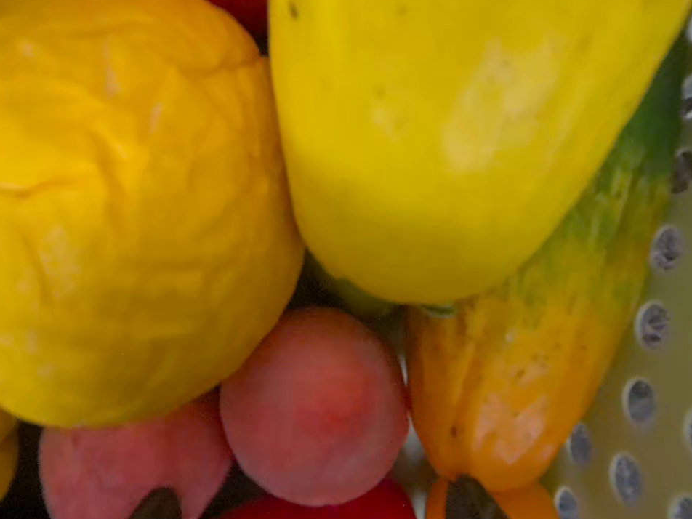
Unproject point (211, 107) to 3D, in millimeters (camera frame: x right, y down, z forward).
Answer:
(-19, -19, 65)

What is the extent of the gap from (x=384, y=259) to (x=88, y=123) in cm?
4.1

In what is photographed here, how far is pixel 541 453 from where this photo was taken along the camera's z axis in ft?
0.329

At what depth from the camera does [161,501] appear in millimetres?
86

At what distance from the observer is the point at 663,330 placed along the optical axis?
0.333ft

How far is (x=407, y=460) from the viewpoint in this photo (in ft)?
0.439

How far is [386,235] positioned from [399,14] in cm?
2.5

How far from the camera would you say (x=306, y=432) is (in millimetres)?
97

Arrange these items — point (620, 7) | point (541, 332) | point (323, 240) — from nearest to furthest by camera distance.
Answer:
point (620, 7) < point (323, 240) < point (541, 332)

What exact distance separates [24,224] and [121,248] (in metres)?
0.012

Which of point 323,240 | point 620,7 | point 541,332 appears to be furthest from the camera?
point 541,332

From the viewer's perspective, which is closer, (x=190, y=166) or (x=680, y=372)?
(x=190, y=166)

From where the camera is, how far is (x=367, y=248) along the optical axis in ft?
0.215

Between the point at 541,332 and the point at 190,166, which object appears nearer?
the point at 190,166

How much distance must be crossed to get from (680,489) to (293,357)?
73mm

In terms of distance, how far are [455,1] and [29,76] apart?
5.1cm

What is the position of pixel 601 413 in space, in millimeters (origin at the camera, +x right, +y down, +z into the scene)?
(56, 32, 114)

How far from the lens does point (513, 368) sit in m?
0.093

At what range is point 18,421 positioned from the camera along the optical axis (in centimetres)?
10.1

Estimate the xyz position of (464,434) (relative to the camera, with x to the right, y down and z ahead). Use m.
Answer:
(0.022, 0.031, 0.096)

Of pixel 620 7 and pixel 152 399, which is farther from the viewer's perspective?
pixel 152 399

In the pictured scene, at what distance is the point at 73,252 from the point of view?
0.193 ft
